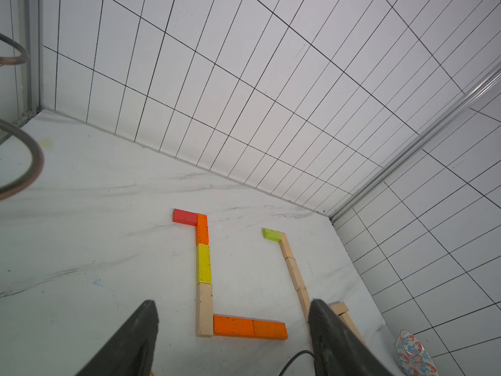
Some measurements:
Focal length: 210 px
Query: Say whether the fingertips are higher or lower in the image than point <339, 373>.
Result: The fingertips are higher in the image.
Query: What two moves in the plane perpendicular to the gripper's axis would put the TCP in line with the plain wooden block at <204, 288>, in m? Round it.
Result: The gripper should go 0.05 metres left and 0.28 metres down.
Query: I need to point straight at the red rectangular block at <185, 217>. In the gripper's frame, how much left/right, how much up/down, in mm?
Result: Move 106 millimetres left and 210 millimetres down.
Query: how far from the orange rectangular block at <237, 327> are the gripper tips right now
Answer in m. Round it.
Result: Looks like 0.38 metres.
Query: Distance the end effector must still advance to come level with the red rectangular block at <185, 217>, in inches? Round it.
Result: Approx. 15 inches.
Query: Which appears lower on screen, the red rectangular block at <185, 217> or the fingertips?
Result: In the picture, the fingertips appear lower than the red rectangular block at <185, 217>.
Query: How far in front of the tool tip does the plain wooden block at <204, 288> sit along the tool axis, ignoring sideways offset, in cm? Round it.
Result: About 24 centimetres.
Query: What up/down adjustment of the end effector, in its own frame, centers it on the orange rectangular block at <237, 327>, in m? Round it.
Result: The gripper should go 0.33 metres down.
